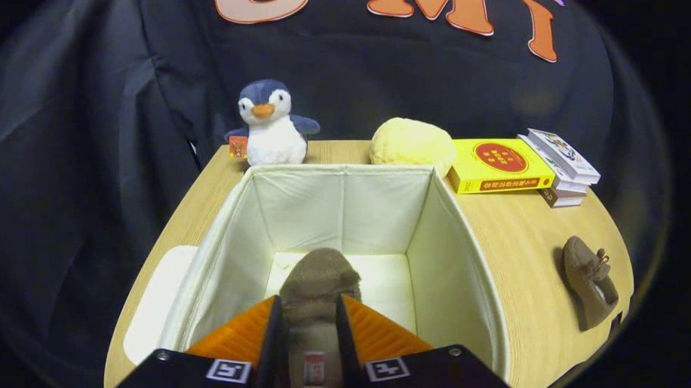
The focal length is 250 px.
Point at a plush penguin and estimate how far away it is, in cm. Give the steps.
Pixel: (272, 125)
Opposite edges: (247, 126), (309, 118)
Span in pixels = sqrt((309 - 247)**2 + (126 - 118)**2) = 63 px
Physical span ~ 11.9 cm
Depth = focal length * physical span / span in pixels = 250 * 11.9 / 63 = 47.2 cm
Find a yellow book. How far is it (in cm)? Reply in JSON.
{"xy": [499, 165], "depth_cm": 42.3}
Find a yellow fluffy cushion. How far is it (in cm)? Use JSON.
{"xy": [412, 144], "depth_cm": 39.8}
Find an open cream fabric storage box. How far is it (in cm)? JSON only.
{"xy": [461, 249], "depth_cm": 16.6}
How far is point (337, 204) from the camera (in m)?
0.267
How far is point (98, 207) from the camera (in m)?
0.546
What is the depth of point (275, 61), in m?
0.588
